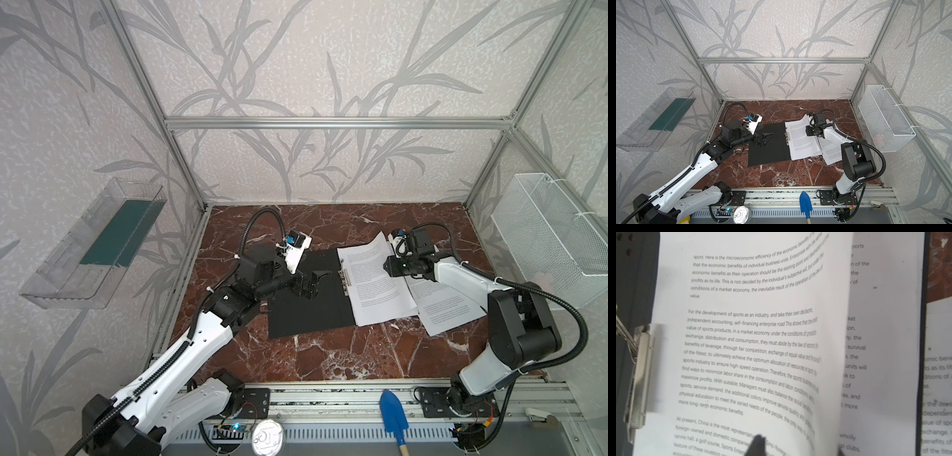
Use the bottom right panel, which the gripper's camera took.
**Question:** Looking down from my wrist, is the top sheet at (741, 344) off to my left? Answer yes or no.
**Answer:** yes

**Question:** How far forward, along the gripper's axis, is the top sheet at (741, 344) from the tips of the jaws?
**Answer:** 3.5 inches

